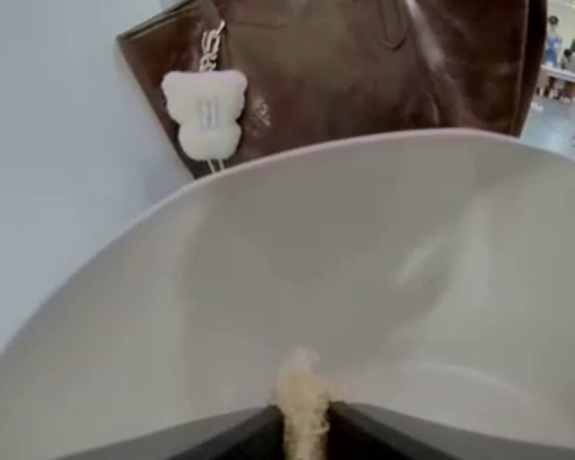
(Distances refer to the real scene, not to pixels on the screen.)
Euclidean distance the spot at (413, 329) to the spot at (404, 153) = 8 centimeters
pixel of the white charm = (206, 112)
